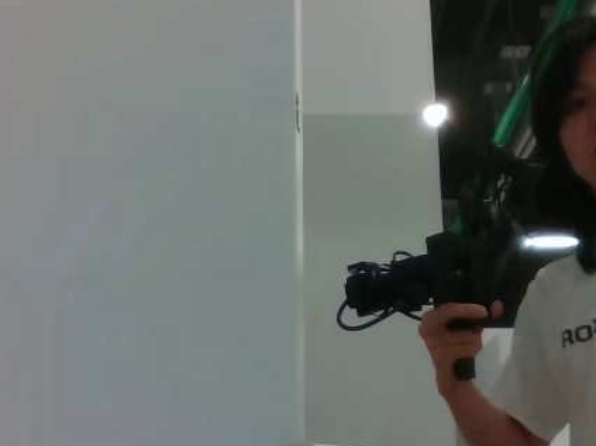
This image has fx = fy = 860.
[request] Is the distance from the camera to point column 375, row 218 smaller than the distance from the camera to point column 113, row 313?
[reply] no
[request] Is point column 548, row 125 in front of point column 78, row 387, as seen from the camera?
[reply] no
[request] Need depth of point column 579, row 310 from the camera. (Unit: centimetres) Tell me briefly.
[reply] Estimated at 110.1 cm.
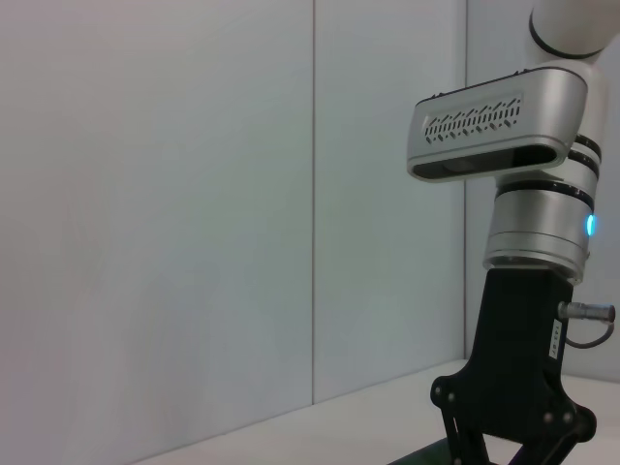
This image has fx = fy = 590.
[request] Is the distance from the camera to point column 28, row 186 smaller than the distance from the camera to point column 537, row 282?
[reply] no
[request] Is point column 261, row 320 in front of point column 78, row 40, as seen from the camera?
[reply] no
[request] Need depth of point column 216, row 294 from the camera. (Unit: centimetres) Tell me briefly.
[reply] Estimated at 60.5 cm.
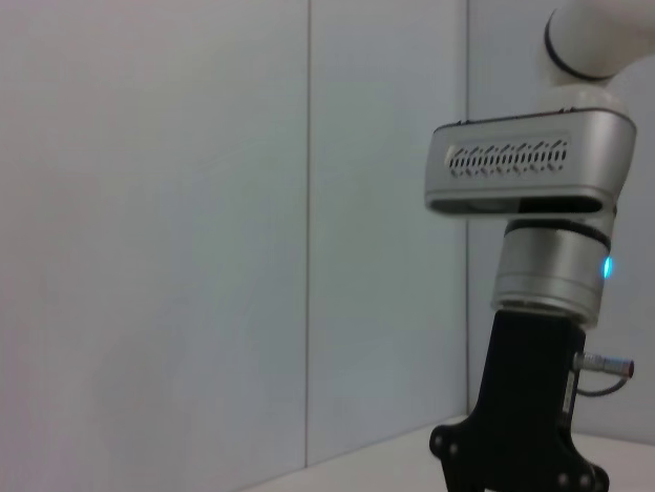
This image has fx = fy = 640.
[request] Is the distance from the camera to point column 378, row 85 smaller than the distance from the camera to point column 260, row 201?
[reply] no
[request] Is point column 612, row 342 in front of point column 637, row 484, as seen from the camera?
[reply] no
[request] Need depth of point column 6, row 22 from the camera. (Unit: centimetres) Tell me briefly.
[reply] Estimated at 45.9 cm.
